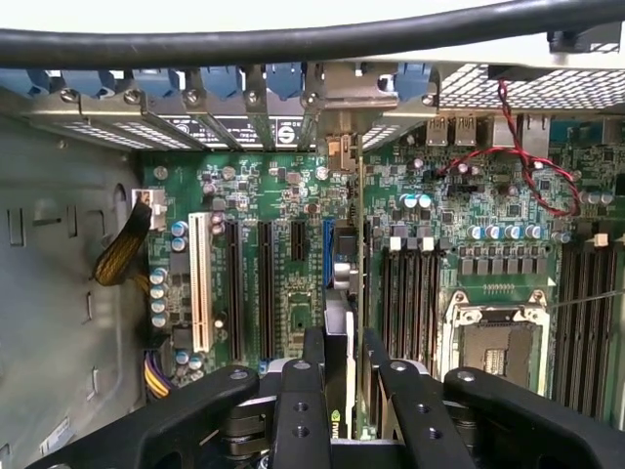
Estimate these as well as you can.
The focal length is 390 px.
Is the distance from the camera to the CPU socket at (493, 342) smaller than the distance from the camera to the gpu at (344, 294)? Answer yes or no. no
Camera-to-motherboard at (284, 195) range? about 24.4 cm
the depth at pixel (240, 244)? about 24.3 cm
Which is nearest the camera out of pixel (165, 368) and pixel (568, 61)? pixel (568, 61)
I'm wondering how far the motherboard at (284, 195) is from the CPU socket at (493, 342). about 17.3 cm
